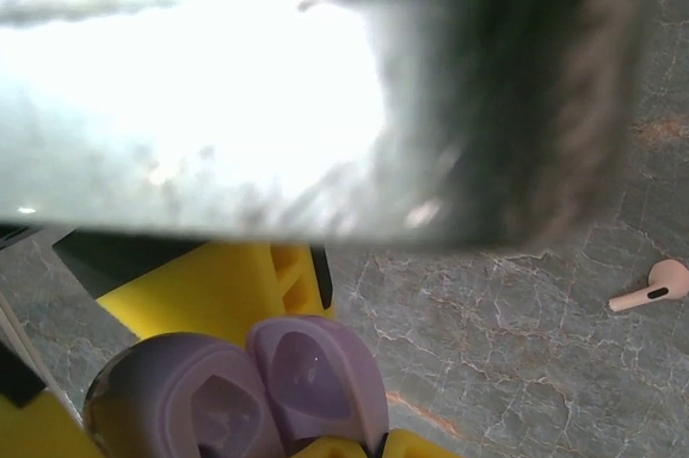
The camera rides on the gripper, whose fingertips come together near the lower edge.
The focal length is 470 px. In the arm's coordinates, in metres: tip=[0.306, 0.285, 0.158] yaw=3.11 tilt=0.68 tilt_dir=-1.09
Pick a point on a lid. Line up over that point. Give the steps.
Lid: pixel (318, 378)
Where the gripper would land: (489, 389)
Offset right in the image ~ -0.005 m
Offset up in the image ~ 0.017 m
Image right, in the arm's axes = (cos(yaw), sin(yaw)) = (cos(3.11), sin(3.11)) = (-1.000, 0.032)
Image up, in the arm's axes = (-sin(yaw), cos(yaw)) = (-0.032, -1.000)
Move = offset right * image right + offset up * image up = -0.005 * (-1.000, 0.032) + 0.017 * (-0.032, -1.000) = (0.004, -0.017) m
New position = tip + move = (0.306, 0.285) + (0.004, -0.017) = (0.310, 0.268) m
Distance to move = sqrt(0.004**2 + (-0.017)**2) = 0.017 m
Lined up already (within 0.02 m)? 0.017 < 0.02, so yes
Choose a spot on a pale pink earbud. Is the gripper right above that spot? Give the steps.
Pale pink earbud: pixel (652, 289)
Where the gripper would land: (489, 389)
Offset right in the image ~ 0.070 m
Offset up in the image ~ 0.043 m
Image right, in the arm's axes = (cos(yaw), sin(yaw)) = (cos(3.11), sin(3.11)) = (-1.000, 0.032)
Image up, in the arm's axes = (-sin(yaw), cos(yaw)) = (-0.032, -1.000)
Move = offset right * image right + offset up * image up = 0.070 * (-1.000, 0.032) + 0.043 * (-0.032, -1.000) = (-0.071, -0.041) m
New position = tip + move = (0.306, 0.285) + (-0.071, -0.041) = (0.235, 0.244) m
Distance to move = sqrt((-0.071)**2 + (-0.041)**2) = 0.082 m
Lined up (within 0.02 m)? 0.082 >= 0.02, so no
